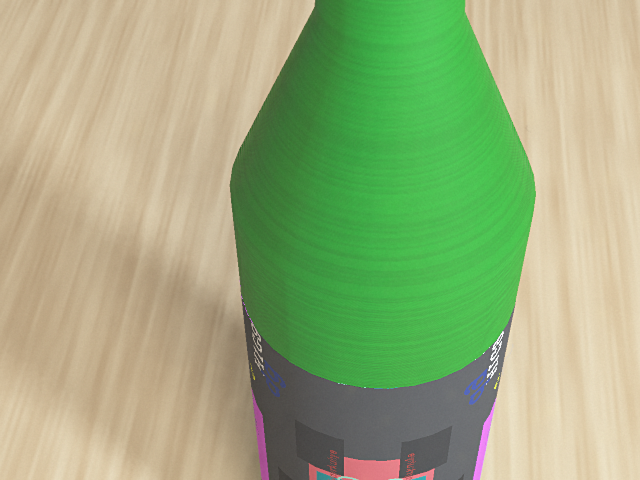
[request] The surface at (248, 436) or the surface at (339, 289): which one is nearer the camera?
[reply] Between the surface at (248, 436) and the surface at (339, 289), the lens is nearest to the surface at (339, 289).
[request] The surface at (541, 168) or the surface at (482, 364): which one is nearer the camera?
[reply] Between the surface at (541, 168) and the surface at (482, 364), the lens is nearest to the surface at (482, 364).
[request] The surface at (286, 382) or the surface at (271, 158): which one is nearer the camera?
[reply] Between the surface at (286, 382) and the surface at (271, 158), the lens is nearest to the surface at (271, 158).
